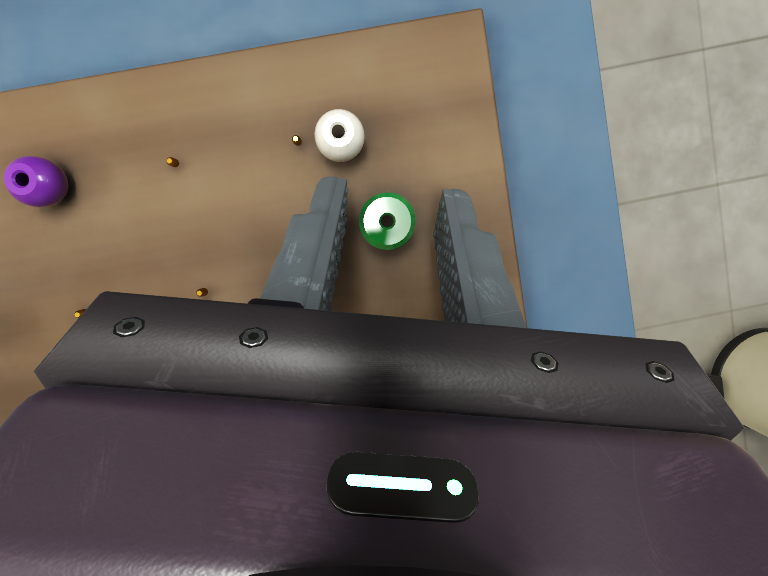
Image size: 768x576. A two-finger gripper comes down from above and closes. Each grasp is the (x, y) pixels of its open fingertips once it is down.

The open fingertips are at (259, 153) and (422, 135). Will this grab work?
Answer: Yes

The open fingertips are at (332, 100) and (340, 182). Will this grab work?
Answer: Yes

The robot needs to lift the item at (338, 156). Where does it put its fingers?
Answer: [[292, 157], [389, 125]]

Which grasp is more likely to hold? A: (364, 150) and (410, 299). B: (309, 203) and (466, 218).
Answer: B

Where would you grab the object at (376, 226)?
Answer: [[343, 190], [431, 250]]

